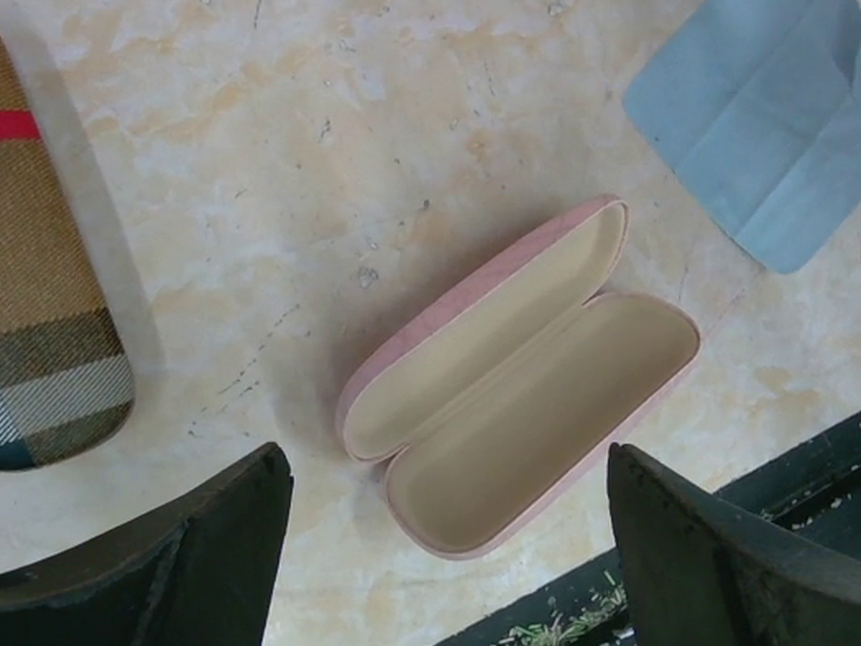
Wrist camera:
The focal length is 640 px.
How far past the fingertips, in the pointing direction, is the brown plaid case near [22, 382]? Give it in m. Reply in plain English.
0.046 m or so.
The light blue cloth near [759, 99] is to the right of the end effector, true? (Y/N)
Y.
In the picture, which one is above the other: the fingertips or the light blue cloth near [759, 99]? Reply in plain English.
In the picture, the light blue cloth near [759, 99] is above the fingertips.
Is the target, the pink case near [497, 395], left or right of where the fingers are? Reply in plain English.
The pink case near [497, 395]? right.
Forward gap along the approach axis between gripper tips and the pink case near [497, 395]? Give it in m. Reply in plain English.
About 0.106 m along the axis.
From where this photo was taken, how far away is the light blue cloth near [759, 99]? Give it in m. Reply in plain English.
I'd estimate 0.366 m.
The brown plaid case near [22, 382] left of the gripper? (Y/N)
Y.
